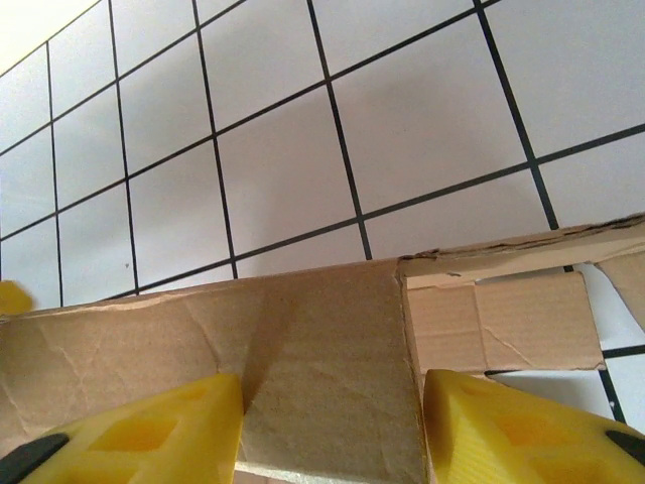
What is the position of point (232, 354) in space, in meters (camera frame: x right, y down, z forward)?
(-0.021, 0.025, 0.091)

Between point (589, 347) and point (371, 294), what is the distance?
0.17 m

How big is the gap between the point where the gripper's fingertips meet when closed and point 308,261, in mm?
169

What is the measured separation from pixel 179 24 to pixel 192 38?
0.96 inches

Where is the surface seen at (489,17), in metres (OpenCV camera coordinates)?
(0.096, -0.132, 0.228)

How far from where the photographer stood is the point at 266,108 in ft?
0.95

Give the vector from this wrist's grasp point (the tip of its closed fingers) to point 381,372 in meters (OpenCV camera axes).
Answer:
(0.009, -0.010, -0.017)

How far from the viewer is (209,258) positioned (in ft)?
0.97

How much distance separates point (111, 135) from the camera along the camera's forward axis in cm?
36.3

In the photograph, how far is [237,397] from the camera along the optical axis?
8.9 cm

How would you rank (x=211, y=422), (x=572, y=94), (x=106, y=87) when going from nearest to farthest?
(x=211, y=422) → (x=572, y=94) → (x=106, y=87)

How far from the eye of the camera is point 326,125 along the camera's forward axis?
0.27 metres

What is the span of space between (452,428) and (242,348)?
0.153 feet

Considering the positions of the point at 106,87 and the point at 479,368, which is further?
the point at 106,87

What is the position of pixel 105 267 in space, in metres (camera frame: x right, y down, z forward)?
(-0.190, 0.019, 0.346)

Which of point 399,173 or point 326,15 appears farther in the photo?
point 326,15

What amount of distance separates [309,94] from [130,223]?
0.19 m

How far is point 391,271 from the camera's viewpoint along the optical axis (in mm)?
78

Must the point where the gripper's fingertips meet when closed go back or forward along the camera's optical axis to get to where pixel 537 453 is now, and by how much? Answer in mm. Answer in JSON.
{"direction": "back", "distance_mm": 36}

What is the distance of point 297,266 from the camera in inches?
10.34

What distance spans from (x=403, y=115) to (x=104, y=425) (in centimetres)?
22.5

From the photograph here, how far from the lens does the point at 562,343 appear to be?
193 mm

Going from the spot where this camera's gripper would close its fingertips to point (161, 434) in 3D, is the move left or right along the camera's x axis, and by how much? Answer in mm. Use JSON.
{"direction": "left", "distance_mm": 31}

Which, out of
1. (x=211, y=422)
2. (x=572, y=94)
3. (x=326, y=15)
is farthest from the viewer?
(x=326, y=15)

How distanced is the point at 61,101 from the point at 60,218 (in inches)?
4.89

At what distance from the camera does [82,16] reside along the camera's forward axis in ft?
1.33
